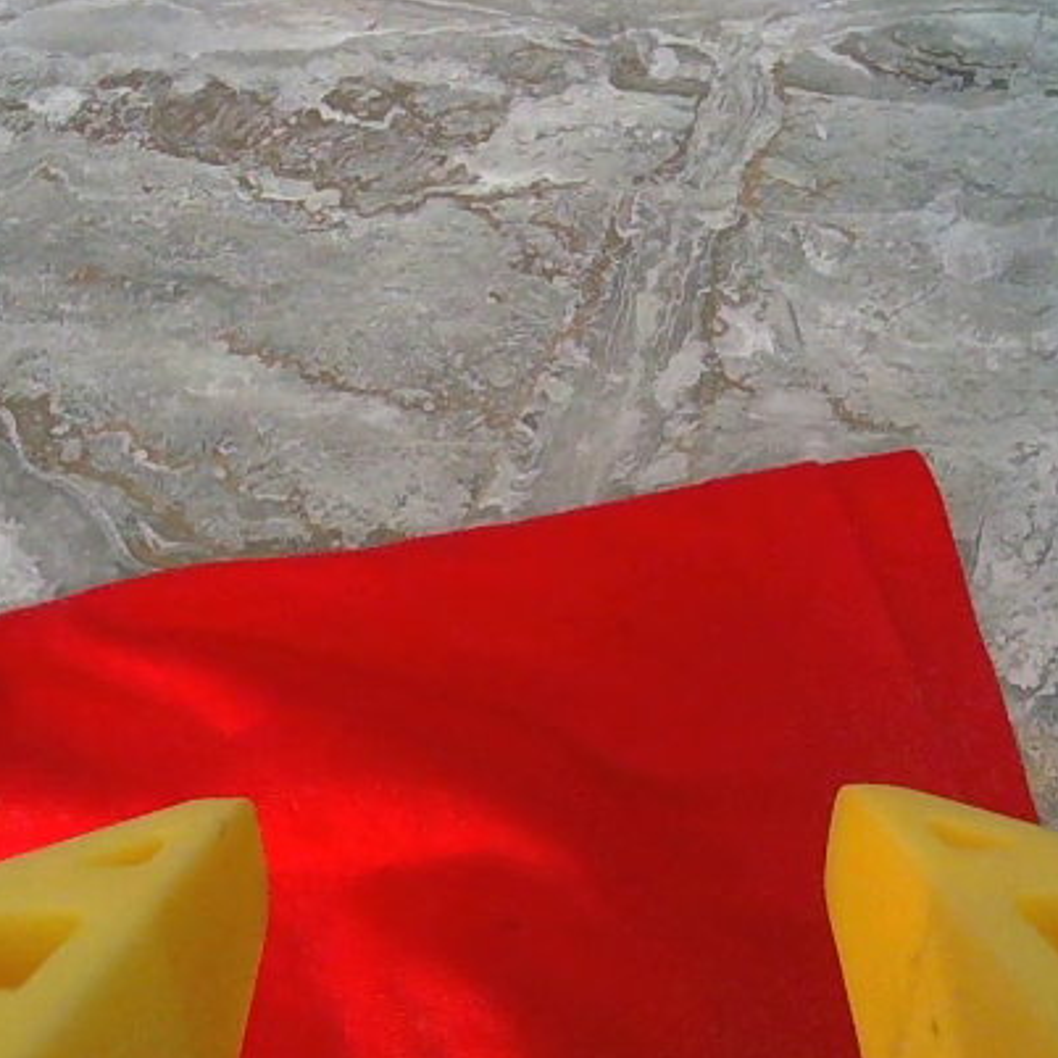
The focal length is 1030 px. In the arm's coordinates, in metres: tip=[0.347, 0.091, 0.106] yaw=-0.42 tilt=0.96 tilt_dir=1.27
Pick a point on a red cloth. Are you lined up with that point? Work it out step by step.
Red cloth: at (546, 754)
Spot straight below the gripper: (630, 918)
Error right in the picture ~ -0.014 m
Error up in the picture ~ 0.027 m
Picture right, in the arm's axes = (cos(yaw), sin(yaw)) = (cos(-0.42), sin(-0.42)) = (0.913, -0.408)
Picture up, in the arm's axes = (-sin(yaw), cos(yaw)) = (0.408, 0.913)
Move = error right * picture right + error up * picture up = -0.014 * (0.913, -0.408) + 0.027 * (0.408, 0.913) = (-0.002, 0.030) m
New position = tip + move = (0.347, 0.091) + (-0.002, 0.030) = (0.345, 0.121) m
Distance to move = sqrt((-0.002)**2 + 0.030**2) = 0.030 m
Lined up (within 0.02 m)? 0.030 >= 0.02, so no
